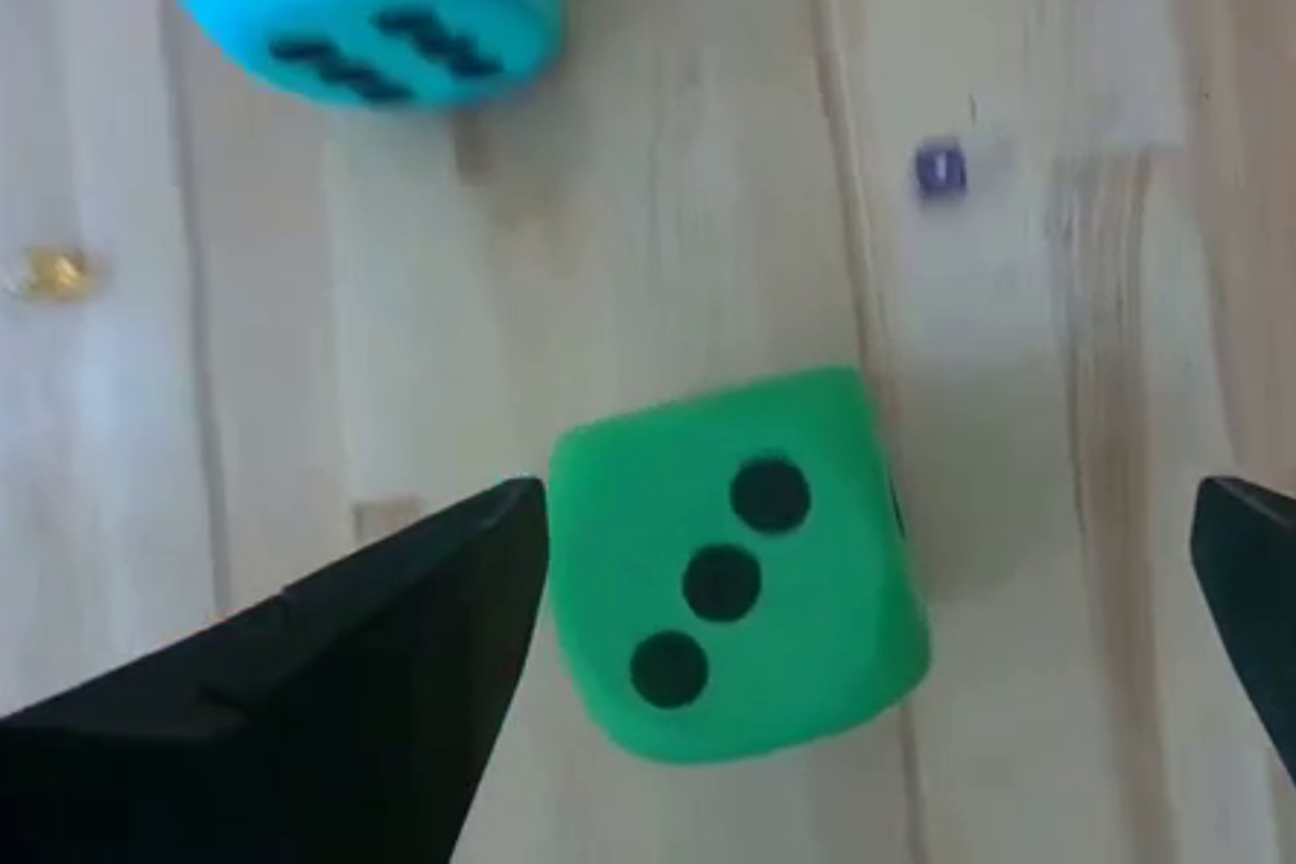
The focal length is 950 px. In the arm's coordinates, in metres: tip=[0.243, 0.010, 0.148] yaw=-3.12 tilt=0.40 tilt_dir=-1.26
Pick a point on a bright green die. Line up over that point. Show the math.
Bright green die: at (739, 614)
Where the gripper would land: (897, 433)
Offset right in the image ≈ -0.032 m
Offset up in the image ≈ -0.033 m
Image right, in the arm's axes = (cos(yaw), sin(yaw)) = (cos(-3.12), sin(-3.12)) = (-1.000, -0.022)
Image up, in the arm's axes = (-sin(yaw), cos(yaw)) = (0.022, -1.000)
Move = offset right * image right + offset up * image up = -0.032 * (-1.000, -0.022) + (-0.033) * (0.022, -1.000) = (0.031, 0.034) m
Goal = tip + move = (0.243, 0.010) + (0.031, 0.034) = (0.274, 0.044) m
Length of the move = sqrt(0.031^2 + 0.034^2) = 0.046 m
Lined up already (within 0.02 m)? 0.046 >= 0.02, so no
